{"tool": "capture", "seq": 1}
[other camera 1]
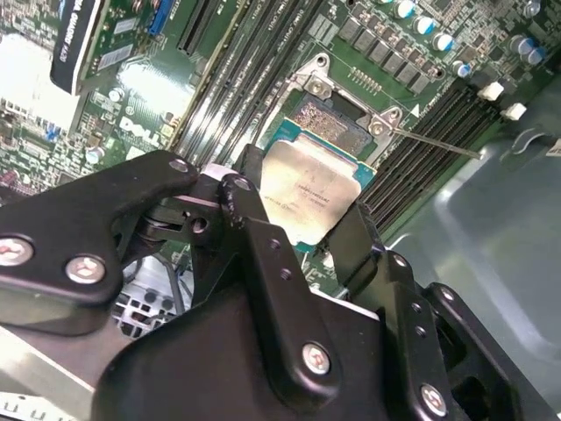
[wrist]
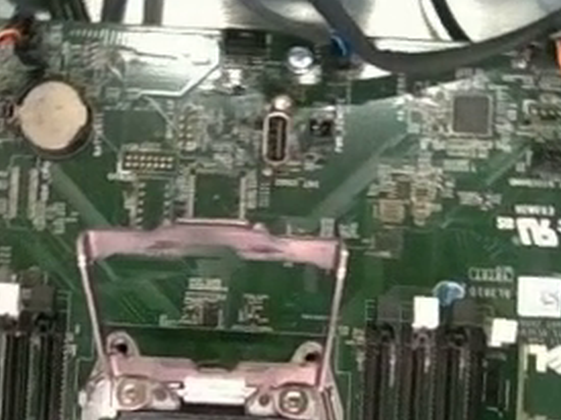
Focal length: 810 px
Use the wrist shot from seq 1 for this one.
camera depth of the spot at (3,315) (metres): 0.217
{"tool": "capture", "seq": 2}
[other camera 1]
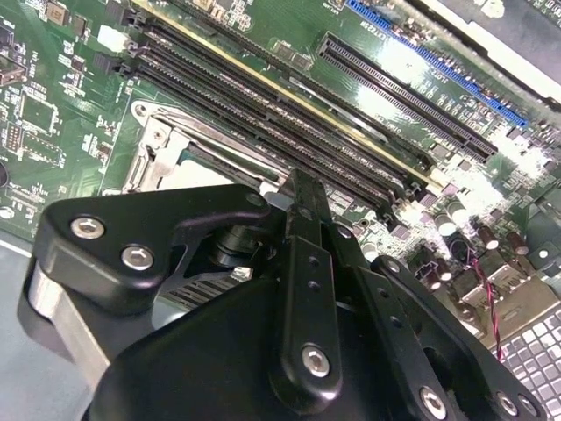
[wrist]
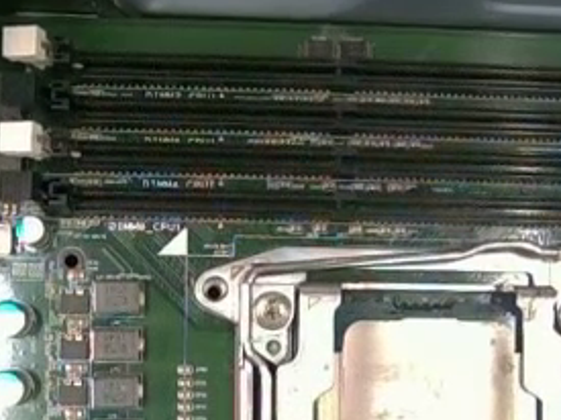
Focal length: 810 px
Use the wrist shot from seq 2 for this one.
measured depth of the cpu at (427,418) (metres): 0.176
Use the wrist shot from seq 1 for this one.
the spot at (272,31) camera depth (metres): 0.248
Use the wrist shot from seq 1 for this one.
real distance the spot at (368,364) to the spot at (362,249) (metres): 0.034
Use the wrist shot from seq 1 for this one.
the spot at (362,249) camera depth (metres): 0.240
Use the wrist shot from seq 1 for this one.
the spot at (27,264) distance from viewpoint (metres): 0.235
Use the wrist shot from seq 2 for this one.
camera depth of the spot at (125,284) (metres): 0.175
